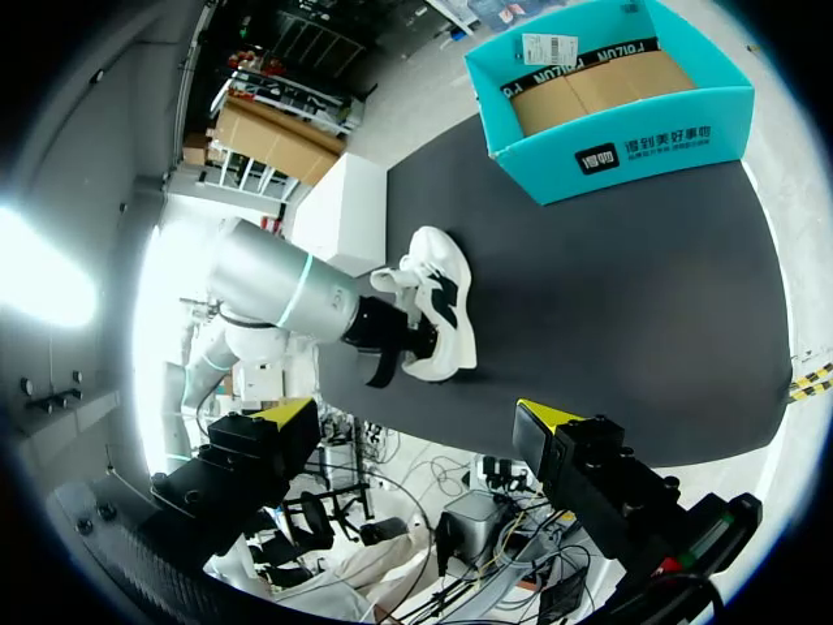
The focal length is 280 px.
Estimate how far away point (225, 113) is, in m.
2.028
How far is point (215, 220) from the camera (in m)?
3.873
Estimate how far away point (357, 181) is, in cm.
65.2
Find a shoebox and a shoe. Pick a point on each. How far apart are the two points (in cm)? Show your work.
Shoebox: at (562, 100), depth ≈ 35.0 cm
Shoe: at (435, 274), depth ≈ 47.2 cm
Gap in the image plane ≈ 40.2 cm
Depth gap = 47.2 - 35.0 = 12.2 cm
Total distance = √(gap in the image plane² + depth gap²) = √(40.2² + 12.2²) = 42.0 cm
